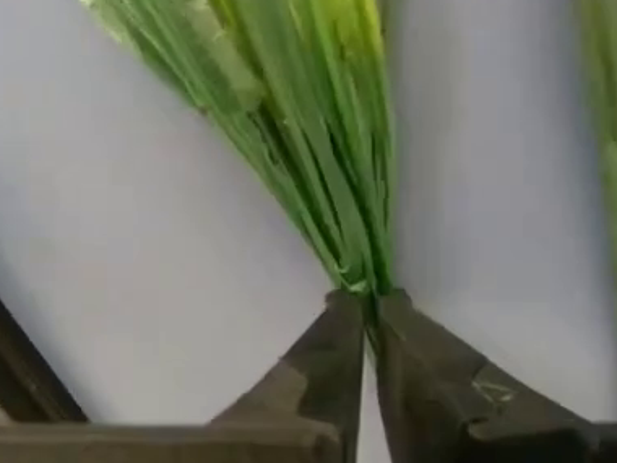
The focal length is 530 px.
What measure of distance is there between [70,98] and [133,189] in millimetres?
24

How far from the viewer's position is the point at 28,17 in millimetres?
109

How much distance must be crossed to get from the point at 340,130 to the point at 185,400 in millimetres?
102

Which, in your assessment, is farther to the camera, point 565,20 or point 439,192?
point 439,192

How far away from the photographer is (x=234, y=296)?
0.433 ft

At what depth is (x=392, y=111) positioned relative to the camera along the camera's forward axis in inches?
3.72

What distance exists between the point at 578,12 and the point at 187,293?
0.345ft

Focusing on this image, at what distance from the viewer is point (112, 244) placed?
13.5 cm

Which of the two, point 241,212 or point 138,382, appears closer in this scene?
point 241,212

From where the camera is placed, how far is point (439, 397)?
6.4 cm

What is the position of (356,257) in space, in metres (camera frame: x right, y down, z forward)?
(0.010, 0.005, 0.107)

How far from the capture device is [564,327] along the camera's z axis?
111 mm

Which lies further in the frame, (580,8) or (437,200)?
(437,200)

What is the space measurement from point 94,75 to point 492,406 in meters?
0.099

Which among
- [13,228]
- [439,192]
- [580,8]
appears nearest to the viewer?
[580,8]

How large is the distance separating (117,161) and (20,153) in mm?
27

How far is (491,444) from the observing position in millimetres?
50

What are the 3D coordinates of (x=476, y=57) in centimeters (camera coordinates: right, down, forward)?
(2.9, -3.0, 8.9)

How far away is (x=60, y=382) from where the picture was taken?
171 mm

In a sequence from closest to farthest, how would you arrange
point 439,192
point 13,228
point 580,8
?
point 580,8 → point 439,192 → point 13,228

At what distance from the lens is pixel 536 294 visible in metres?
0.109

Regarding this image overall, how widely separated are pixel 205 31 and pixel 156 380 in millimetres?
106

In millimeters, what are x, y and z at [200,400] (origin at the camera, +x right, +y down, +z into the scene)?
(-32, 50, 157)
